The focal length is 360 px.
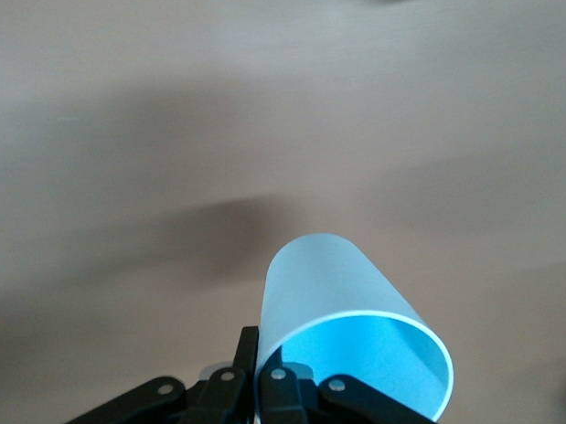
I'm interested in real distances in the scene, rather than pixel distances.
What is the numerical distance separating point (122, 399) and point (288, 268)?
0.086 m

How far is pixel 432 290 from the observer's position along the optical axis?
1.148ft

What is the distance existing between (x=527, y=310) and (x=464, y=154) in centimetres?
19.8

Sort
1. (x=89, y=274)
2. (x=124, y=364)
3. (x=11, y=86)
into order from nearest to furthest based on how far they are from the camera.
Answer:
(x=11, y=86) → (x=89, y=274) → (x=124, y=364)

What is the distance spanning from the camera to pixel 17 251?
12.00 inches

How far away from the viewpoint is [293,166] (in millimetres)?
293

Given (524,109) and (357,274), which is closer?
(357,274)

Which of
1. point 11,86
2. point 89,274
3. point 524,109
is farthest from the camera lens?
point 89,274

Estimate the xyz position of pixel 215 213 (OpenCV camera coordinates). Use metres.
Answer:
(-0.058, 0.001, 0.304)

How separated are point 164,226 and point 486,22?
11.83 inches

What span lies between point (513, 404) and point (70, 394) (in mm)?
510

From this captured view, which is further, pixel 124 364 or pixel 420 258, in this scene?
pixel 124 364

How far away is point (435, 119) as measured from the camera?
28.6 cm

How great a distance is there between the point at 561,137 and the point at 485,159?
67mm

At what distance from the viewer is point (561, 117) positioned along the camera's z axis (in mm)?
292

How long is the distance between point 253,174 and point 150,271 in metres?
0.131

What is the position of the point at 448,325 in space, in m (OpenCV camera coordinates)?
(0.175, 0.120, 0.369)

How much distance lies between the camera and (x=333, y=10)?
0.827 feet

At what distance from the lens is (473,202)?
316 millimetres

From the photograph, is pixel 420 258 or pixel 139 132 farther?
pixel 420 258

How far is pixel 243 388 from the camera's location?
0.113 m

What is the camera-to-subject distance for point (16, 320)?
0.330m

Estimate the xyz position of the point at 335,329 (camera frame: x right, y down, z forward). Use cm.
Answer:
(2.9, 6.6, 19.7)
